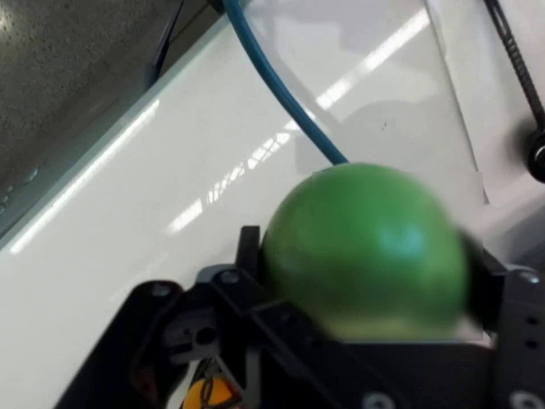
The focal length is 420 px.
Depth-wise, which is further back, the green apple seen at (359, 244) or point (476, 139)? Between point (476, 139) and the green apple seen at (359, 244), the one that lies farther from the camera is point (476, 139).
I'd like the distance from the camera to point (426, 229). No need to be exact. In camera coordinates, point (426, 229) has a depth of 5 inches.
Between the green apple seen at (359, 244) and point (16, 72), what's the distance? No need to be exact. The estimated distance from point (16, 72) to the green apple seen at (359, 244) is 49 inches.
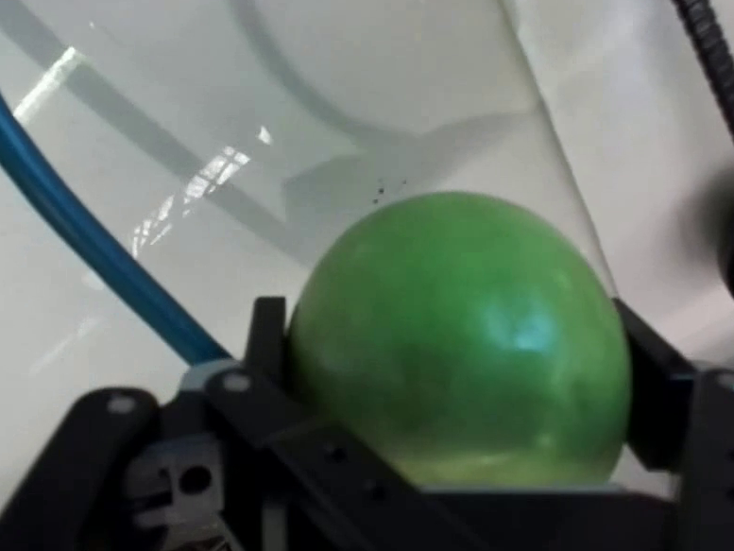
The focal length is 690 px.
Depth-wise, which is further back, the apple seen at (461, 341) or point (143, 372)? Between point (143, 372) and the apple seen at (461, 341), the one that lies farther from the camera is point (143, 372).
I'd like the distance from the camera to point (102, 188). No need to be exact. In camera coordinates, point (102, 188) has a depth of 7 inches.
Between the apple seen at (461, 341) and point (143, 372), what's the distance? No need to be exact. The estimated distance from point (143, 372) to the apple seen at (461, 341) is 6 inches.
